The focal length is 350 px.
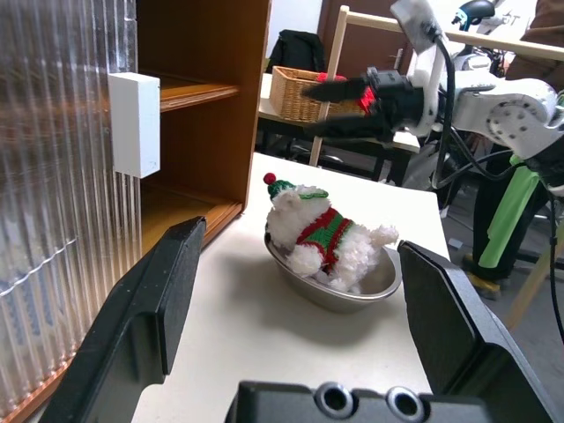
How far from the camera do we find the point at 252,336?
0.314 m

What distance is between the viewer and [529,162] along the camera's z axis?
0.353 metres

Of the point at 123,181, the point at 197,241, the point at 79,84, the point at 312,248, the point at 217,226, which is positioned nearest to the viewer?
the point at 197,241

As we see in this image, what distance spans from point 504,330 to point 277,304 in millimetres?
297

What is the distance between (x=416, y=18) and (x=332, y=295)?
0.857 feet

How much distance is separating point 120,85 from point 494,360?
0.209 meters

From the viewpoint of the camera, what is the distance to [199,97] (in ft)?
1.064

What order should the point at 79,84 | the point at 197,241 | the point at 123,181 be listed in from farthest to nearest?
the point at 123,181
the point at 79,84
the point at 197,241

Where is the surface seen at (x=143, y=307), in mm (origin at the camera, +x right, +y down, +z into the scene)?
(-27, 19, 68)

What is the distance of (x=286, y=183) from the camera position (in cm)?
39.5

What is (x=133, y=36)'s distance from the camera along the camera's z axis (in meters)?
0.205

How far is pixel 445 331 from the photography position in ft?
0.264

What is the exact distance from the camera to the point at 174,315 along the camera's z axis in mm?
78

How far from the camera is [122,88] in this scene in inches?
7.63

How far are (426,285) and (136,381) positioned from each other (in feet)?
0.240

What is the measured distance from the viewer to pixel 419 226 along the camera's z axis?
59.1 centimetres

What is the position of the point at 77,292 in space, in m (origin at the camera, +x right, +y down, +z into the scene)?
(-0.127, 0.049, 0.213)

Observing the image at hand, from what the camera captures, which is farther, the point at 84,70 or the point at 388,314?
the point at 388,314

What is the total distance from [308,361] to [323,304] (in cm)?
6.5

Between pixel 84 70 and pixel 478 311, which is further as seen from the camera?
pixel 84 70

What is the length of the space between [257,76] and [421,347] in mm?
377

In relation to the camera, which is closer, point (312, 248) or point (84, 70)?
point (84, 70)

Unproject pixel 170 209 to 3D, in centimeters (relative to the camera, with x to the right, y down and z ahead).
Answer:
(-14.7, -0.5, 45.9)
